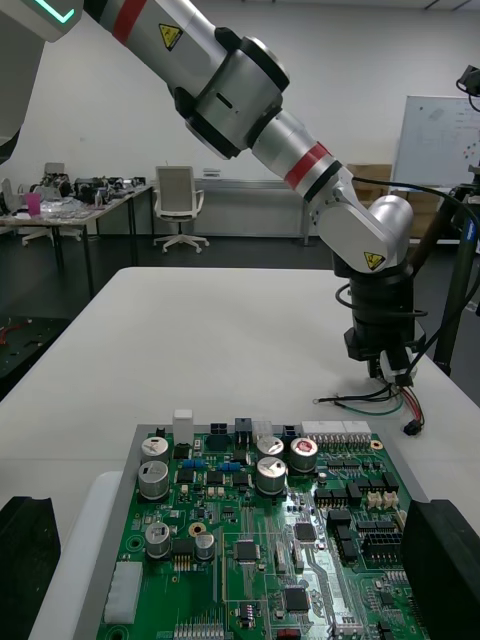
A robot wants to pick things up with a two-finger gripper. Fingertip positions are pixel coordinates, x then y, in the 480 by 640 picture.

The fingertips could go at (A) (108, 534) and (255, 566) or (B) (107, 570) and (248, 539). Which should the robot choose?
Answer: A

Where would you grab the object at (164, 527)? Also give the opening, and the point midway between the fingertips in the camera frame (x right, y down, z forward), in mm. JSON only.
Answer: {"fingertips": [[117, 524], [248, 574]], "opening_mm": 76, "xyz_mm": [-28, 118, 202]}

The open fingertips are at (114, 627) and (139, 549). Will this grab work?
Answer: No

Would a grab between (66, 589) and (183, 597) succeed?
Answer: Yes

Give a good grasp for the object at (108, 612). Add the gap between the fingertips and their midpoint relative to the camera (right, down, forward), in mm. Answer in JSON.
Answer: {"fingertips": [[87, 592], [162, 596]], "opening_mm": 36, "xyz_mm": [-51, 128, 182]}

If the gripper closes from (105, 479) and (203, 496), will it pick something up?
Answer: Yes

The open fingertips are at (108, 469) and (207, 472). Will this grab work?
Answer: No

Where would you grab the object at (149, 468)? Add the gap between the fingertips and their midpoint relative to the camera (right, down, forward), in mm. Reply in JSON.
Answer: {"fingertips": [[121, 492], [187, 481]], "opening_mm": 40, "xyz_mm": [-48, 100, 238]}

